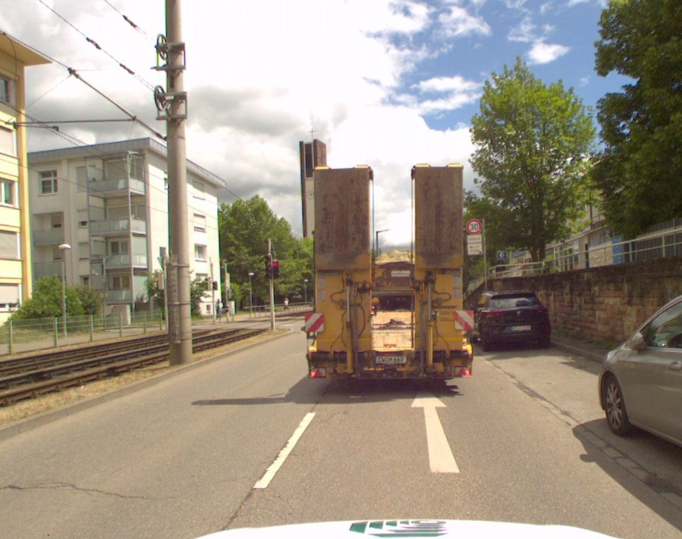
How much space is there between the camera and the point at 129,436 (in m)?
6.82

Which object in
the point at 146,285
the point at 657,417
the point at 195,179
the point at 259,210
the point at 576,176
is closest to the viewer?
the point at 657,417

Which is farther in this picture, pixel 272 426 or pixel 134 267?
pixel 134 267

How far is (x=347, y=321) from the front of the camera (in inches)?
352

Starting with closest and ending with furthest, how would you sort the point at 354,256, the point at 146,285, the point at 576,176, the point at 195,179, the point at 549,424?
the point at 549,424 → the point at 354,256 → the point at 576,176 → the point at 146,285 → the point at 195,179

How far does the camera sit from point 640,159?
608 inches

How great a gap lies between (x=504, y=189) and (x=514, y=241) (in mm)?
2259

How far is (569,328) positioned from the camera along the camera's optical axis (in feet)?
53.6

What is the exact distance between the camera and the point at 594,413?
273 inches

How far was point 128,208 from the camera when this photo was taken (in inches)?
1810

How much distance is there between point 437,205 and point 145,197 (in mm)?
42519

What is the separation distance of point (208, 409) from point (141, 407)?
101 centimetres

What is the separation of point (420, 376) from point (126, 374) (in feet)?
26.6

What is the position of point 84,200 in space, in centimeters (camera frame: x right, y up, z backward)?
(-2039, 539, -4994)

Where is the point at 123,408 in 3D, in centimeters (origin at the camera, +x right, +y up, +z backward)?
(-302, -194, -851)

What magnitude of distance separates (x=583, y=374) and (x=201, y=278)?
132ft

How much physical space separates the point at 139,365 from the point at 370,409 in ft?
31.1

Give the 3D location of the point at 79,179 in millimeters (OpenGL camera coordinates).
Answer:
(-20852, 7053, -50126)

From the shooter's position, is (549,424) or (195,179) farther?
(195,179)

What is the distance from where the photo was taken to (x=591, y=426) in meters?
6.35

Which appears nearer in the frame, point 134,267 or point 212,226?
point 134,267

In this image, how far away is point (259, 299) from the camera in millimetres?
75535

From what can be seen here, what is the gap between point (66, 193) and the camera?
50252mm
